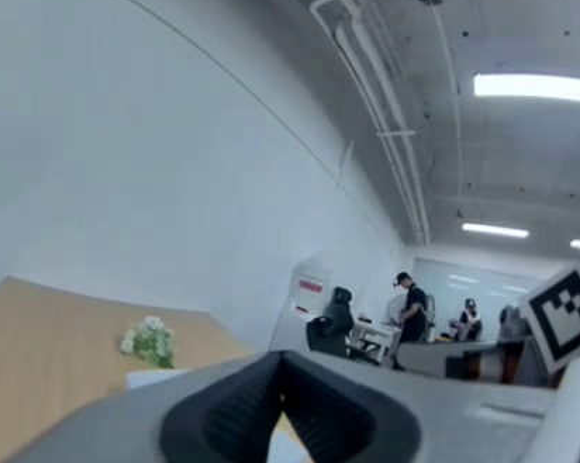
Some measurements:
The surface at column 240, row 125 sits 118.4 cm from the camera.
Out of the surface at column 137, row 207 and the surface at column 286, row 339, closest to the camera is the surface at column 137, row 207.
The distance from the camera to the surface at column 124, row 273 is 77.2 cm.
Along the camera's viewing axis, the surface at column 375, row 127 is 282.8 cm out.
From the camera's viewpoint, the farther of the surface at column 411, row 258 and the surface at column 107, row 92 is the surface at column 411, row 258.
